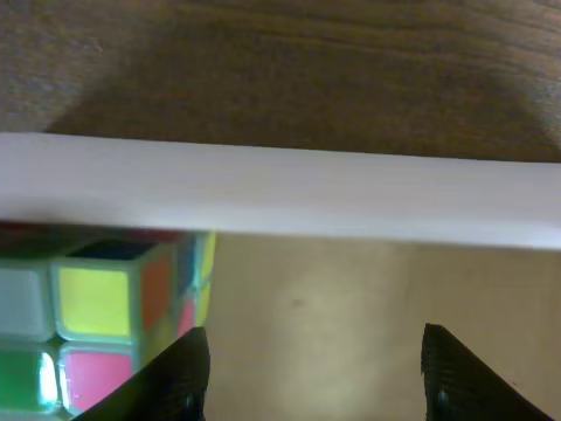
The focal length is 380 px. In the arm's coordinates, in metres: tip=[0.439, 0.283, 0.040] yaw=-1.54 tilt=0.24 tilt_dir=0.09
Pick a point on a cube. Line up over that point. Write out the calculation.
Cube: pixel (19, 372)
Where the gripper would land: (307, 279)
Error right in the picture ≈ -0.070 m
Error up in the picture ≈ -0.006 m
Picture right, in the arm's axes = (cos(yaw), sin(yaw)) = (cos(-1.54), sin(-1.54)) = (0.031, -1.000)
Picture up, in the arm's axes = (-sin(yaw), cos(yaw)) = (1.000, 0.031)
Move = error right × picture right + error up × picture up = -0.070 × (0.031, -1.000) + (-0.006) × (1.000, 0.031) = (-0.008, 0.070) m
Target = tip + move = (0.439, 0.283) + (-0.008, 0.070) = (0.431, 0.353) m
Length of the move = √((-0.008)² + 0.070²) = 0.070 m
Lined up already (within 0.02 m)? 0.070 ≥ 0.02, so no
